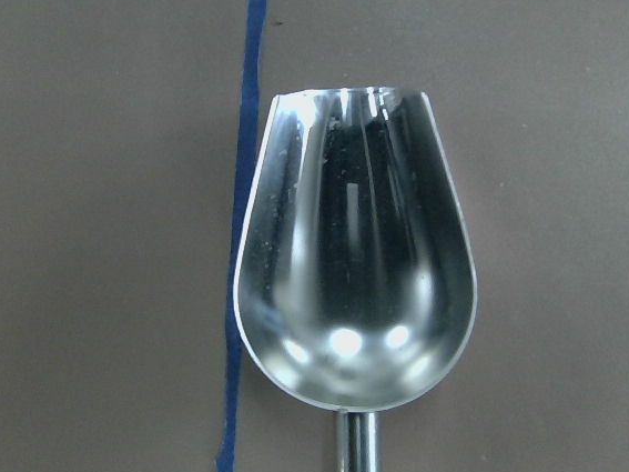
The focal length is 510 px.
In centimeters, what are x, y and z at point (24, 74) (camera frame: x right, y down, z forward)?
(-15.4, -8.6, 27.1)

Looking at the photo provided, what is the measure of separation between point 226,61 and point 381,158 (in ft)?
0.316

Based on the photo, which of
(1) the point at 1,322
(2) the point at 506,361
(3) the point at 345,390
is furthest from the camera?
(1) the point at 1,322

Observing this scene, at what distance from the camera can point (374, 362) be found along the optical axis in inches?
8.91

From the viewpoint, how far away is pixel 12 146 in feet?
0.886

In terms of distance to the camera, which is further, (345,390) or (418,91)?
(418,91)

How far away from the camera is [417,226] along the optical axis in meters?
0.234

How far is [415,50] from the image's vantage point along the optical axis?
10.02 inches

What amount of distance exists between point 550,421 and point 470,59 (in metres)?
0.178

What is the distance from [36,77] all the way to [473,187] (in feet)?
0.767

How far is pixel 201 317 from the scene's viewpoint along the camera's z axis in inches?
10.13

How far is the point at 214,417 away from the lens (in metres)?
0.254

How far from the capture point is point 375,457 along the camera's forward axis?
0.802 ft

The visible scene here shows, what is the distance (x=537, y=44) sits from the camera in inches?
9.84

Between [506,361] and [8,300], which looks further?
[8,300]

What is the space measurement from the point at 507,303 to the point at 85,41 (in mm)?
253

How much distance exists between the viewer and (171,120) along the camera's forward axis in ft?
0.865

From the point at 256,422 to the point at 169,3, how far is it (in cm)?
21.8

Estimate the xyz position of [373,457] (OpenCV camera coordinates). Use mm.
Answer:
(28, 105, 244)

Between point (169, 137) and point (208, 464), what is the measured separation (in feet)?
0.540

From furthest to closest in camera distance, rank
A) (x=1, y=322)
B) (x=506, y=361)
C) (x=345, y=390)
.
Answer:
(x=1, y=322), (x=506, y=361), (x=345, y=390)

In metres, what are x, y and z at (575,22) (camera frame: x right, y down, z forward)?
(0.128, -0.104, 0.249)
